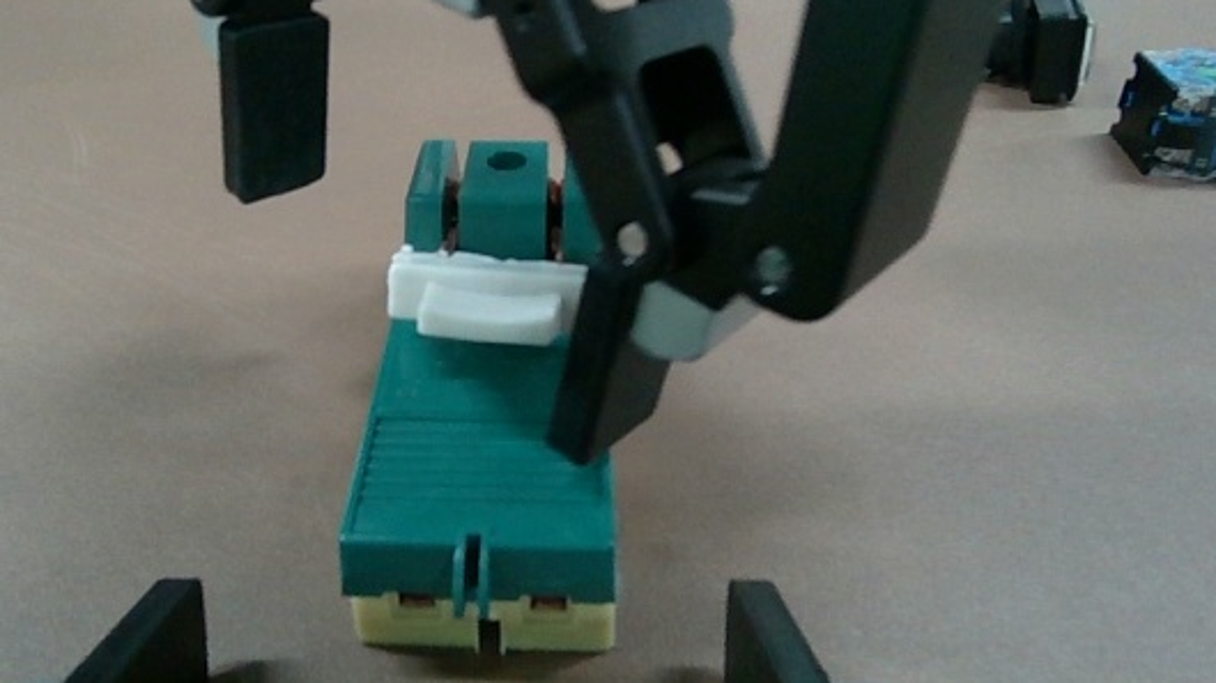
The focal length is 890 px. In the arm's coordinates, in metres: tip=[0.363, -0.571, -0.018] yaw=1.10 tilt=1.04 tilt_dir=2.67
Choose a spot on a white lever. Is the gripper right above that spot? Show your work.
White lever: at (479, 300)
Going straight down, the gripper lands at: (466, 634)
Error right in the image ≈ 0.004 m
Error up in the image ≈ 0.025 m
Image right, in the arm's axes = (cos(yaw), sin(yaw)) = (cos(1.10), sin(1.10)) = (0.454, 0.891)
Image up, in the arm's axes = (-sin(yaw), cos(yaw)) = (-0.891, 0.454)
Move = error right * image right + error up * image up = 0.004 * (0.454, 0.891) + 0.025 * (-0.891, 0.454) = (-0.020, 0.015) m
Goal = tip + move = (0.363, -0.571) + (-0.020, 0.015) = (0.343, -0.556) m
Length of the move = sqrt((-0.020)^2 + 0.015^2) = 0.025 m
Lined up (within 0.02 m)? 0.025 >= 0.02, so no
